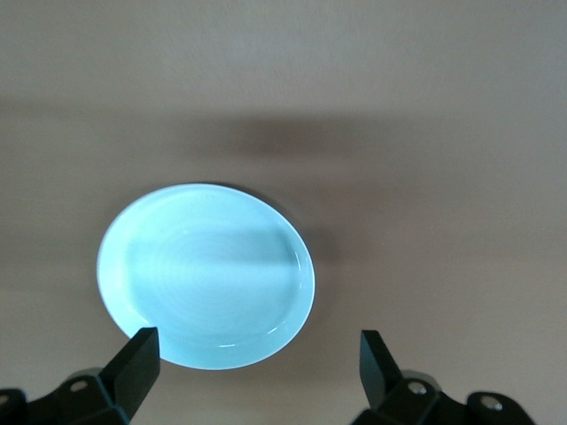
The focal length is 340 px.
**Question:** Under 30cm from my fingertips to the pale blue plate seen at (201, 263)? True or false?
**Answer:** True

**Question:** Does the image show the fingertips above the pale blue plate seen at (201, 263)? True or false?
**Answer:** False

